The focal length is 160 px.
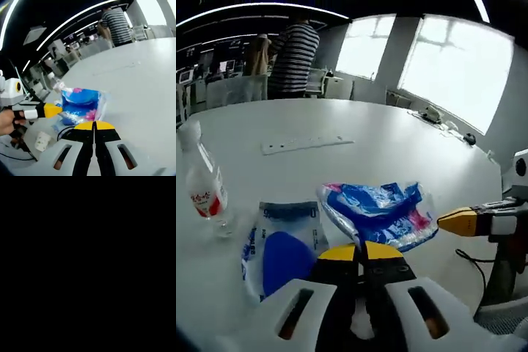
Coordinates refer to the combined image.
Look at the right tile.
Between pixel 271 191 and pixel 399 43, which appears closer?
pixel 271 191

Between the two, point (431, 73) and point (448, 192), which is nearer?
point (448, 192)

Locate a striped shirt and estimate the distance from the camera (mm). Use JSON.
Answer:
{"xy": [294, 59], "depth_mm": 940}

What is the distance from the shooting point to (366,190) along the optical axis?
0.160m

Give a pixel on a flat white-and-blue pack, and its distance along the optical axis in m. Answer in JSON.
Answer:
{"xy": [287, 246], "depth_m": 0.192}

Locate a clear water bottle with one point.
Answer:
[204, 187]

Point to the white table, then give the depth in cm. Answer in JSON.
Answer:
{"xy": [363, 125], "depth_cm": 67.7}

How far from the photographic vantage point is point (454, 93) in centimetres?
171.4

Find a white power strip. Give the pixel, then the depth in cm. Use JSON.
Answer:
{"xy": [306, 144], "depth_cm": 43.5}

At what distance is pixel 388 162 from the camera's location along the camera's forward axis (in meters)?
0.460

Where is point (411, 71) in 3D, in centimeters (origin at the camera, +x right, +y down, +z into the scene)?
(104.8, -188.4, 216.3)

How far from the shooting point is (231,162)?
0.296 m

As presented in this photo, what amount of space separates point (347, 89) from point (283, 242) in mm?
3628

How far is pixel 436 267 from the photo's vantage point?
0.212 m

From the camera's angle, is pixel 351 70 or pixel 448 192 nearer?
pixel 448 192

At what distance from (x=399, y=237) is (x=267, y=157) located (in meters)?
0.346

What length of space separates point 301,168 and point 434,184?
0.383 metres

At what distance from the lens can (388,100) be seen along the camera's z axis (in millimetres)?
2171

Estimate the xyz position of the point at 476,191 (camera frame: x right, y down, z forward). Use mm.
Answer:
(498, 63, 472)

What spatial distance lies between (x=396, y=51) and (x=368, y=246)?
3.327 metres

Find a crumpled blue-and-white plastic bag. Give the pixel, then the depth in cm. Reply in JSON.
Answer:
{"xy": [378, 209], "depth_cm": 14.8}

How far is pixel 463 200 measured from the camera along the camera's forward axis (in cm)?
40.1

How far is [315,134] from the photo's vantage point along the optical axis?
0.496 meters
